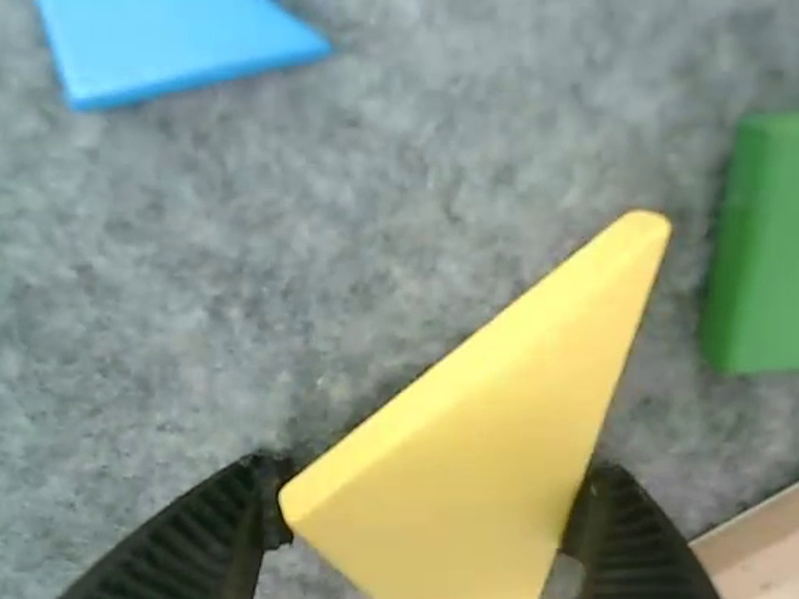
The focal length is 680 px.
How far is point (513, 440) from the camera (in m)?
0.118
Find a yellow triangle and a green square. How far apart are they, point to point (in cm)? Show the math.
Yellow triangle: at (439, 505), depth ≈ 12.2 cm
Green square: at (756, 301), depth ≈ 10.3 cm
Gap across the image ≈ 5.7 cm
Depth gap = 12.2 − 10.3 = 1.9 cm
Straight-line distance = √(gap across the image² + depth gap²) = √(5.7² + 1.9²) = 6.0 cm
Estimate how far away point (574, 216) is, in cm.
11.1
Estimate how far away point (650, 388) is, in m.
0.123
